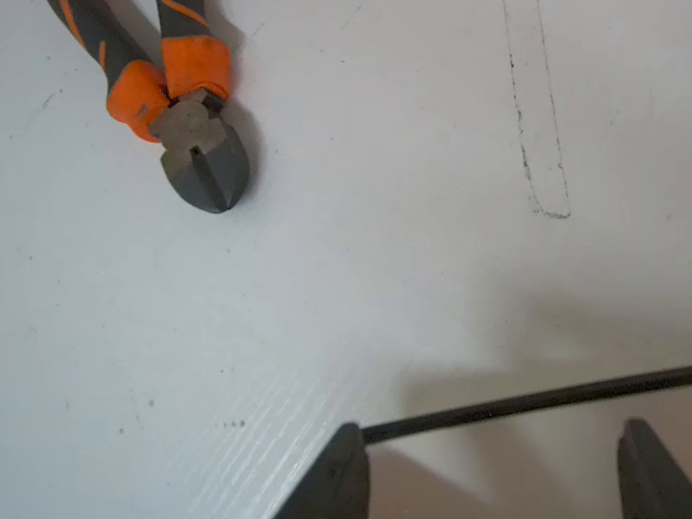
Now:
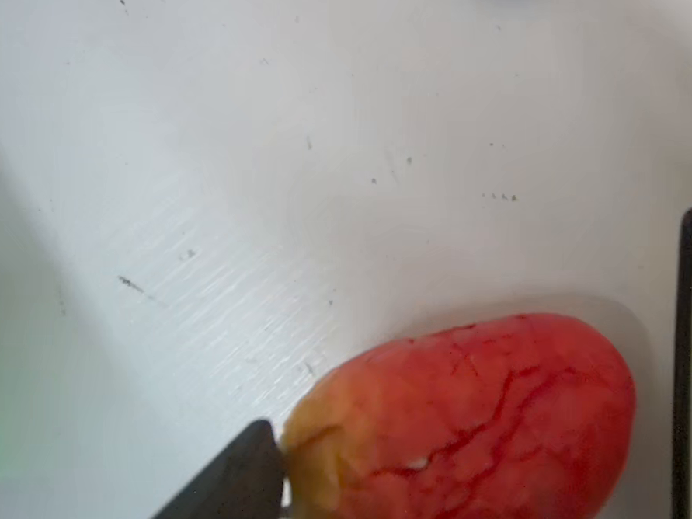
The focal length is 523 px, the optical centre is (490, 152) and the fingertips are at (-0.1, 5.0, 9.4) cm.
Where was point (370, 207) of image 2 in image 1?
[118, 458]
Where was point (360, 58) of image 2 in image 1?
[107, 310]
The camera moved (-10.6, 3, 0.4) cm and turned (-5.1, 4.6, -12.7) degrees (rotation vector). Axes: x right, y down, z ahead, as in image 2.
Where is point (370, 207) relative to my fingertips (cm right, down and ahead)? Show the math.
Match in image 1: (118, 458)
Lens distortion: small
Without the rotation = (118, 458) rotated by (5.1, -4.6, 12.7) degrees = (12, 323)
Disparity in x = 12 − 370 = -358 px
Pixels from centre = 12 − 490 = -478 px
Depth = (focal length × move right − pixels from centre × move ahead) ÷ disparity = (523 × (-10.6) − (-478) × 0.4) ÷ (-358) = (-5543.8 − (-191.2)) ÷ (-358) = -5352.6 ÷ (-358) = 15.0 cm
Right of the camera = (x − centre x) × depth ÷ focal length = (370 − 490) × 15.0 ÷ 523 = -3.4 cm
Down from the camera = (y − centre y) × depth ÷ focal length = (207 − 152) × 15.0 ÷ 523 = 1.6 cm
From the fingertips = (right, down, depth) − fingertips = (-3.4, 1.6, 15.0) − (-0.1, 5.0, 9.4) = (-3.3, -3.4, 5.6) cm
Between the fingers? no
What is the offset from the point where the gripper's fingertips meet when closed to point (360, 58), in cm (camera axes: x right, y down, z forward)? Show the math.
Match in image 1: (107, 310)
Lens distortion: small
Without the rotation = (107, 310) rotated by (5.1, -4.6, 12.7) degrees = (23, 173)
Disparity in x = 23 − 360 = -337 px
Pixels from centre = 23 − 490 = -467 px
Depth = (focal length × move right − pixels from centre × move ahead) ÷ disparity = (523 × (-10.6) − (-467) × 0.4) ÷ (-337) = (-5543.8 − (-186.8)) ÷ (-337) = -5357 ÷ (-337) = 15.9 cm
Right of the camera ≈ -3.9 cm
Down from the camera ≈ -2.7 cm
From the fingertips = (right, down, depth) − fingertips = (-3.9, -2.7, 15.9) − (-0.1, 5.0, 9.4) = (-3.8, -7.7, 6.5) cm
Between the fingers? no
